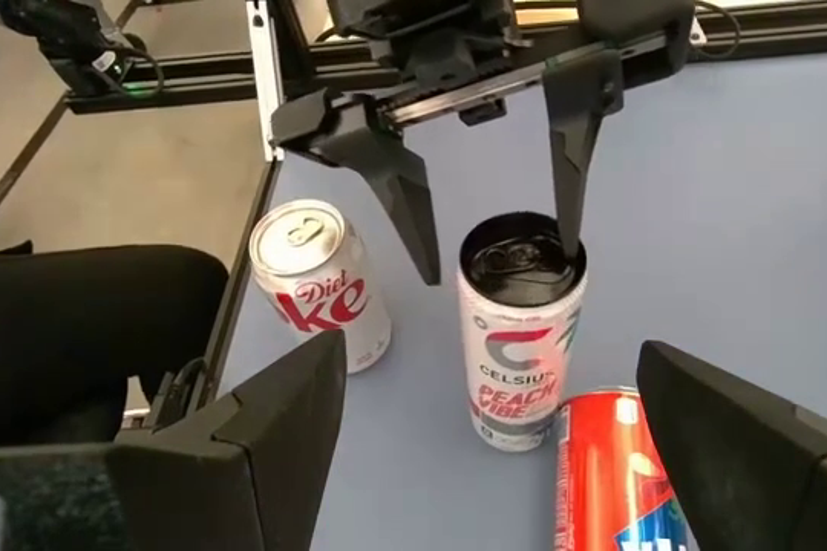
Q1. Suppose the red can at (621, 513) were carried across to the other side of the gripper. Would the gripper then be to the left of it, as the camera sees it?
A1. No

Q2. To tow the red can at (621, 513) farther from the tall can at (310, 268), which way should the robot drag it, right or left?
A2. Right

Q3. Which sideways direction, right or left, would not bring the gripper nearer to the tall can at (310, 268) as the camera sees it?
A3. Right

